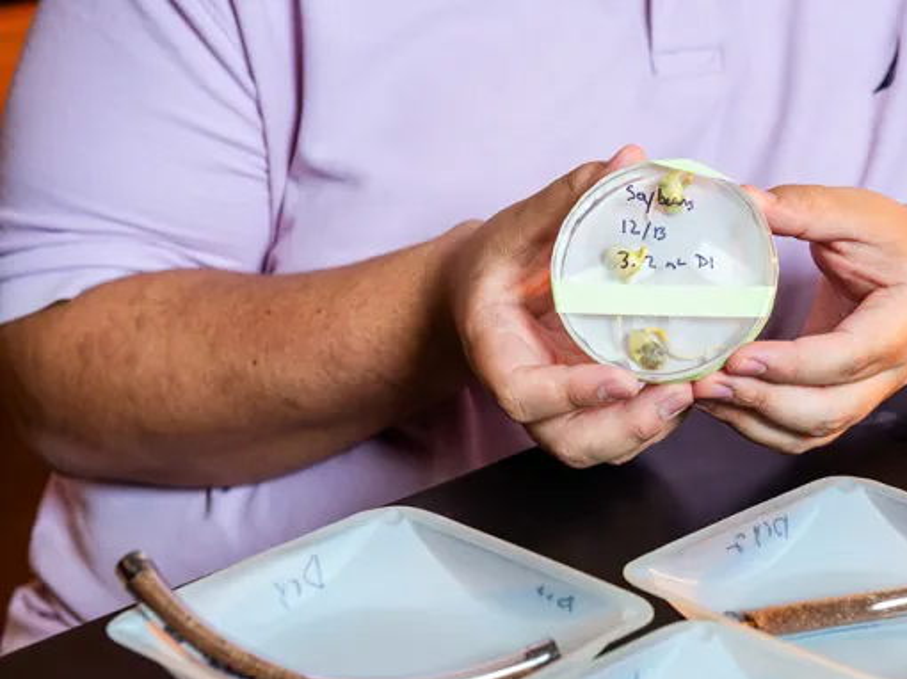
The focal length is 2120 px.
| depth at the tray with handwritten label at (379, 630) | 761 mm |
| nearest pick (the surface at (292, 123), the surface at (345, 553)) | the surface at (345, 553) |
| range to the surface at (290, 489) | 1000 mm |
